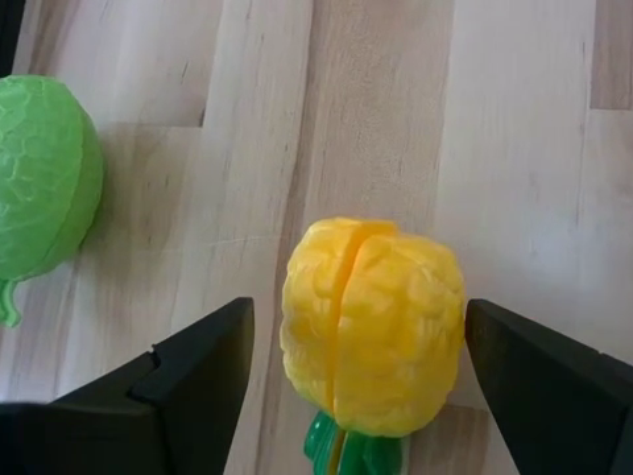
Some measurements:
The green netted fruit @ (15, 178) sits 5.1 inches from the camera.
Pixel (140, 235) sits 6.4 inches from the camera.
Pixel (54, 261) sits 5.7 inches from the camera.
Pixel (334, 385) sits 4.1 inches from the camera.
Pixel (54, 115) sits 5.4 inches from the camera.
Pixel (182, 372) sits 2.6 inches from the camera.
